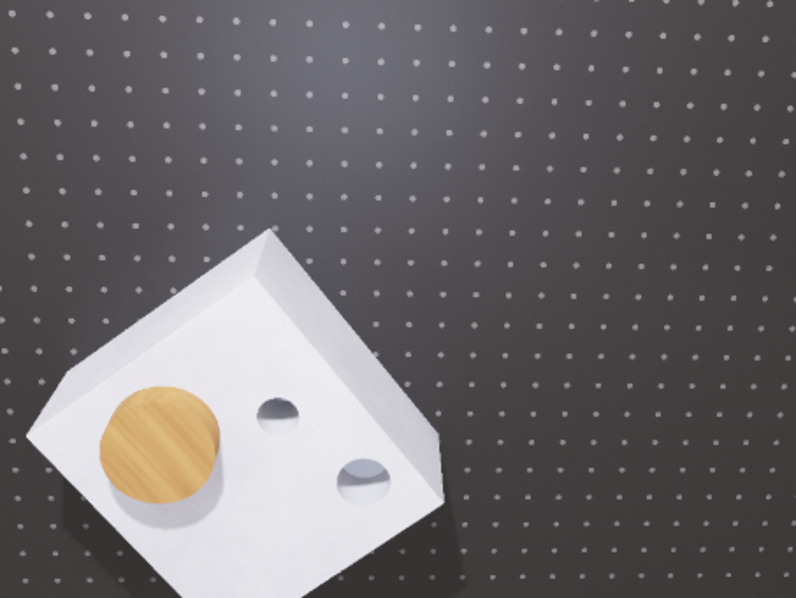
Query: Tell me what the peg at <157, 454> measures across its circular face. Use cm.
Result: 4.0 cm
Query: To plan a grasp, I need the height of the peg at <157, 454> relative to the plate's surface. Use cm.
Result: 1.3 cm
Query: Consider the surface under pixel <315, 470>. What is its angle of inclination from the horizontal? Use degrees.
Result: 0°
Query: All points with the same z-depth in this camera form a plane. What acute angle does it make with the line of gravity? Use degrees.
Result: 68°
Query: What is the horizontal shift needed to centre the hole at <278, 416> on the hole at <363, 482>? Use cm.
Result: 4.2 cm
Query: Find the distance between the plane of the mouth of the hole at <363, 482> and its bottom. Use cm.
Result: 2.0 cm
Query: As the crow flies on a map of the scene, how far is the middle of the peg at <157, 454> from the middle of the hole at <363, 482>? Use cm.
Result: 7.5 cm
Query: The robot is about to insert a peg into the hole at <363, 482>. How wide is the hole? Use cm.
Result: 2.0 cm
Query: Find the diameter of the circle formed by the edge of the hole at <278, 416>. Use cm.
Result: 1.5 cm
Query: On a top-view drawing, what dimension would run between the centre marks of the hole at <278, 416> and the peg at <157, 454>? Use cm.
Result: 4.1 cm
